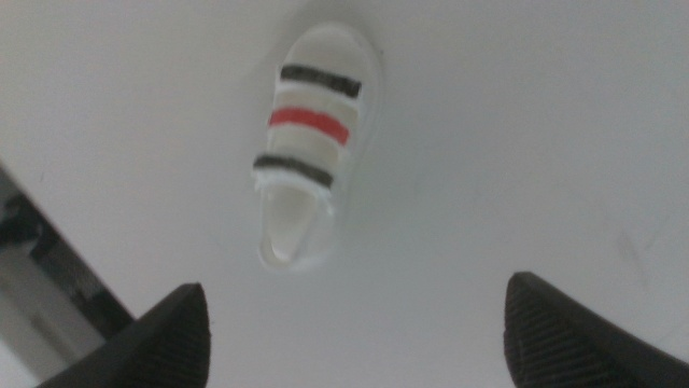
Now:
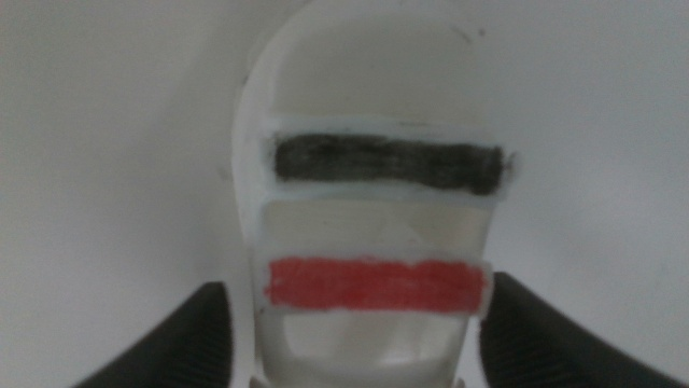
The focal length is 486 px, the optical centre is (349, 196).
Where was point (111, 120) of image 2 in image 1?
[247, 88]
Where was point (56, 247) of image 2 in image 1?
[209, 143]
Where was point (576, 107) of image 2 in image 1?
[456, 113]
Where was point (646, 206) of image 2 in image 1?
[495, 174]
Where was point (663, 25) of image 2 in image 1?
[501, 77]
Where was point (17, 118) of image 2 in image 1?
[211, 81]
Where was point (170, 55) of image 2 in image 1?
[277, 64]
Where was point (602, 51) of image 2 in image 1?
[470, 86]
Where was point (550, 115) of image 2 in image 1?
[444, 116]
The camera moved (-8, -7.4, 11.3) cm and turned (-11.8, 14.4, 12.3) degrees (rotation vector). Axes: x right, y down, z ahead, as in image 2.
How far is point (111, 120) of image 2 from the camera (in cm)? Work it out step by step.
In image 1: (247, 88)
Lens distortion: small
With the camera's turn undone = (247, 88) rotated by (11.8, -14.4, -12.3) degrees = (60, 3)
Shift in y = 3 - 120 = -117 px
Pixels from centre = 3 - 196 = -193 px
Depth = (focal length × move down - pixels from centre × move ahead) / shift = (486 × (-7.4) - (-193) × 11.3) / (-117) = (-3596.4 - (-2180.9)) / (-117) = -1415.5 / (-117) = 12.1 cm
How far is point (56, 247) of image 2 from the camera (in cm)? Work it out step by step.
In image 1: (209, 143)
Lens distortion: small
With the camera's turn undone = (209, 143) rotated by (11.8, -14.4, -12.3) degrees = (32, 77)
Shift in y = 77 - 247 = -170 px
Pixels from centre = 77 - 196 = -119 px
Depth = (focal length × move down - pixels from centre × move ahead) / shift = (486 × (-7.4) - (-119) × 11.3) / (-170) = (-3596.4 - (-1344.7)) / (-170) = -2251.7 / (-170) = 13.2 cm
